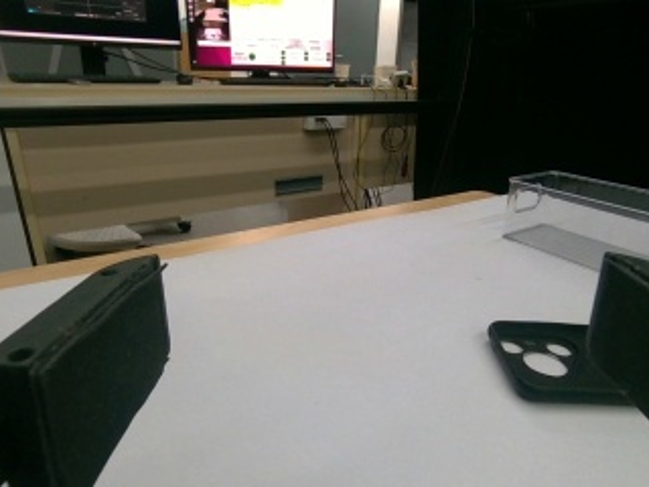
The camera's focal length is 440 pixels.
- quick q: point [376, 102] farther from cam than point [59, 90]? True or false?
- True.
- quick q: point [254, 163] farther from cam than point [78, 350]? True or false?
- True.
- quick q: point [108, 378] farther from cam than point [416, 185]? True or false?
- False.
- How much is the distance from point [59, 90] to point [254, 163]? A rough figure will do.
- Roughly 0.6 meters.
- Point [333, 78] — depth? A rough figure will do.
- Roughly 1.9 meters.
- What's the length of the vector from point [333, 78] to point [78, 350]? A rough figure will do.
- Roughly 2.0 meters.
